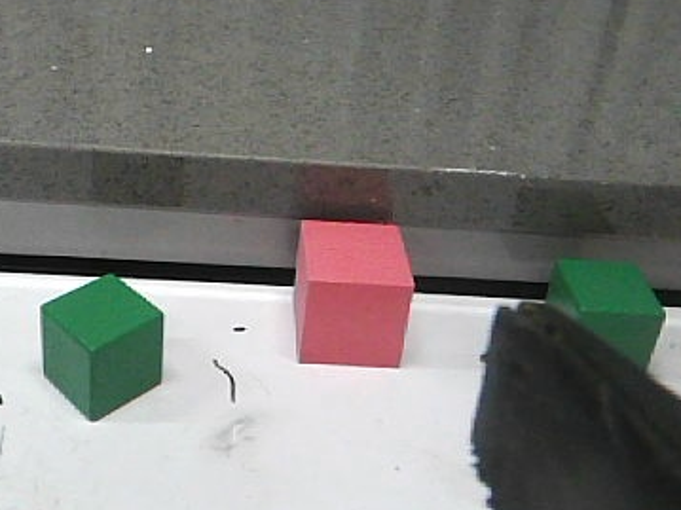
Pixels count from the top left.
- the pink cube at pixel [353, 268] - width: 6.4 cm
- object width the green cube at pixel [101, 332]: 7.5 cm
- measured depth of the pink cube at pixel [353, 268]: 53.1 cm
